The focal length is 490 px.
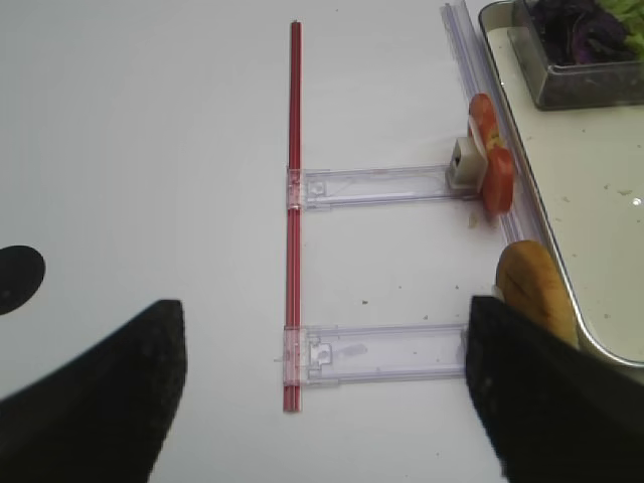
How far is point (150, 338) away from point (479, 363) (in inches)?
2.78

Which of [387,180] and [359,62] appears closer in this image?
[387,180]

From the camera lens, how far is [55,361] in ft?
1.115

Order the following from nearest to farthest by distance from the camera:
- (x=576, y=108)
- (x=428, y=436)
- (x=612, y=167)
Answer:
(x=428, y=436) < (x=612, y=167) < (x=576, y=108)

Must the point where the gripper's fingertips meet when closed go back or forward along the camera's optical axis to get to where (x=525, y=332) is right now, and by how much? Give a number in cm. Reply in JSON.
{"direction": "back", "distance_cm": 2.5}

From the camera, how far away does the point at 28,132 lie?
1.524 feet

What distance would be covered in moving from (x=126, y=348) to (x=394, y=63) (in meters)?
0.445

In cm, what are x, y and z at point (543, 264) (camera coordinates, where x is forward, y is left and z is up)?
(25.9, -11.5, -2.4)

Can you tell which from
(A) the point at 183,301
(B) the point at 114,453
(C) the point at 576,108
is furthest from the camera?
(C) the point at 576,108

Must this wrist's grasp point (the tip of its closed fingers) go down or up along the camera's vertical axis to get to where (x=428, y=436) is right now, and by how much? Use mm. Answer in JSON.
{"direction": "down", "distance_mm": 103}

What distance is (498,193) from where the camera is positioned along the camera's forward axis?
33.9 cm

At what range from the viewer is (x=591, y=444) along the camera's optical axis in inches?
2.72

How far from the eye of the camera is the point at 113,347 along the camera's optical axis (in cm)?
9.2

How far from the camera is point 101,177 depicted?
0.428 meters

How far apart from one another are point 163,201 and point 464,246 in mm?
244

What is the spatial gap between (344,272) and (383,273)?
0.094 feet

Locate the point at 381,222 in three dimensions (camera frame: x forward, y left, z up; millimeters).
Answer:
(385, -46, -3)

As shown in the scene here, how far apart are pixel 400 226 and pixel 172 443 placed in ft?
0.708

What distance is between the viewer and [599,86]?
1.372ft

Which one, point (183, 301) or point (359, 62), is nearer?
point (183, 301)

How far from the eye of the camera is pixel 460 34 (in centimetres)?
50.4

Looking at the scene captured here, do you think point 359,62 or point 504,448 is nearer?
point 504,448

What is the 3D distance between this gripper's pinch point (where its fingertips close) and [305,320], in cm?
22.8

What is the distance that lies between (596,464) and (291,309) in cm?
29.0

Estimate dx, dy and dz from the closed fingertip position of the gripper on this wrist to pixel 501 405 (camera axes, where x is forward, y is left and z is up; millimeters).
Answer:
(-20, -35, -10)

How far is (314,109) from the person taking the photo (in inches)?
18.04

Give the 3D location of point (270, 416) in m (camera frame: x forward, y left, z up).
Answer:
(0.311, 0.033, -0.124)
